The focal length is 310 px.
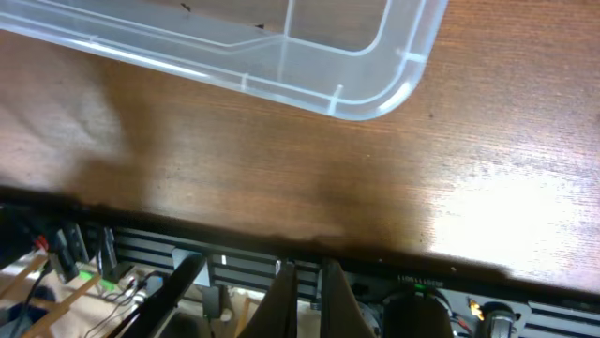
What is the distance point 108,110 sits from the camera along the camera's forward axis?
32.8 centimetres

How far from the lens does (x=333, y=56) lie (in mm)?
251

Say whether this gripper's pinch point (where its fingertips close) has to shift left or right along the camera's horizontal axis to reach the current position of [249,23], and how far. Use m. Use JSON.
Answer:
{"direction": "left", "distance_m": 0.041}

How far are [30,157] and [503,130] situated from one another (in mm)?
527

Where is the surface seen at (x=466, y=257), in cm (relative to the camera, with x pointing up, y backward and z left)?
(-9.0, -30.2, -16.9)

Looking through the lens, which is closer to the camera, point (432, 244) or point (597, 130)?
point (597, 130)

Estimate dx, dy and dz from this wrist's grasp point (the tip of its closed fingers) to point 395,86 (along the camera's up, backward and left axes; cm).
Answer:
(7.0, -3.6, -4.2)

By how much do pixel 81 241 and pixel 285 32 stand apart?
363 mm

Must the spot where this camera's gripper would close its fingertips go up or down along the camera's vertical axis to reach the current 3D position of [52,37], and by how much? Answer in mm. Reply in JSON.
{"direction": "up", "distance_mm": 112}

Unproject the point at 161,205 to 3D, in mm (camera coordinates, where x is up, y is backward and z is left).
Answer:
(-45, -365, 163)

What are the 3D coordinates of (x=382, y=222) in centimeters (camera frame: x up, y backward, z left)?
(-5.6, -30.8, -8.6)

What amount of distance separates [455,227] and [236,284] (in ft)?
0.830

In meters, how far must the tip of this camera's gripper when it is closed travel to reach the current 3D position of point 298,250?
0.256

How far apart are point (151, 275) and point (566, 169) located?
46.6 cm

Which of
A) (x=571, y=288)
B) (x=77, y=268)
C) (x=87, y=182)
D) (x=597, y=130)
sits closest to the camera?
(x=597, y=130)

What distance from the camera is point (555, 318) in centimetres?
28.5

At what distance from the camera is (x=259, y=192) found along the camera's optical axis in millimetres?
327

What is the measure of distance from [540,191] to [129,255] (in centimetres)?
45.9

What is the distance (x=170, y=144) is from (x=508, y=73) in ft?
1.045

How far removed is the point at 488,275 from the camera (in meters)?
0.304

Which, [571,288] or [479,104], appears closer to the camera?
[479,104]

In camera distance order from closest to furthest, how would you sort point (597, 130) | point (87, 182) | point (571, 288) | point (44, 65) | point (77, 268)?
point (597, 130) < point (571, 288) < point (44, 65) < point (87, 182) < point (77, 268)

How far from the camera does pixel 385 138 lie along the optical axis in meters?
0.274

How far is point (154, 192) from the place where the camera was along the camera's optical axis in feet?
1.183

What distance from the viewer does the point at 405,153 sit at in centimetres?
27.5

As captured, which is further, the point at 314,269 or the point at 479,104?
the point at 314,269

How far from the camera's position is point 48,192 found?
402mm
